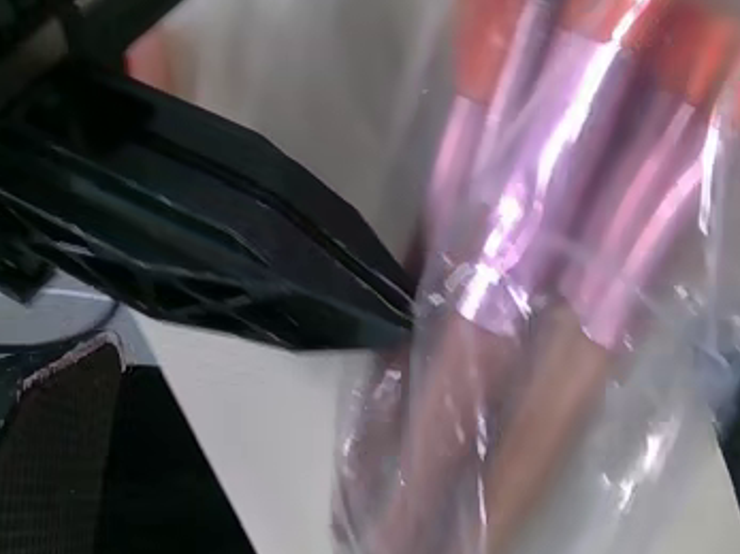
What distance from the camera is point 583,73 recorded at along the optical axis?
0.100m

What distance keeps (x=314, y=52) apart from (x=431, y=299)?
72 millimetres

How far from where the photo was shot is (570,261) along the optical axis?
4.12 inches

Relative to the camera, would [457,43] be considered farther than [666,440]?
Yes

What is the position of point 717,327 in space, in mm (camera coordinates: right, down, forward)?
(39, 6, 96)

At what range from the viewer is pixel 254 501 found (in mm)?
201

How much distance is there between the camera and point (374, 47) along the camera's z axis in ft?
0.503

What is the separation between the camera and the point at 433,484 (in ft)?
0.413

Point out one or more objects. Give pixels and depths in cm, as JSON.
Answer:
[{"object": "bag", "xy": [547, 307], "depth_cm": 10.8}]

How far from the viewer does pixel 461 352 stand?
118mm

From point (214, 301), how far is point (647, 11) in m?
0.067

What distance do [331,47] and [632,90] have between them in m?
0.080

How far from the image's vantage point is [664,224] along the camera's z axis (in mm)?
97

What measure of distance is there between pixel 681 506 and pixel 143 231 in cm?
7.9

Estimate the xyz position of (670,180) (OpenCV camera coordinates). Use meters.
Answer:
(0.034, -0.011, 0.096)

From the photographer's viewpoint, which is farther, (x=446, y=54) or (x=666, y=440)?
(x=446, y=54)

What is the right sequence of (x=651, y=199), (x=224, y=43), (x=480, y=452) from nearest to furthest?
(x=651, y=199) → (x=480, y=452) → (x=224, y=43)

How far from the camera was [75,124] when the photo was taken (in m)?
0.127
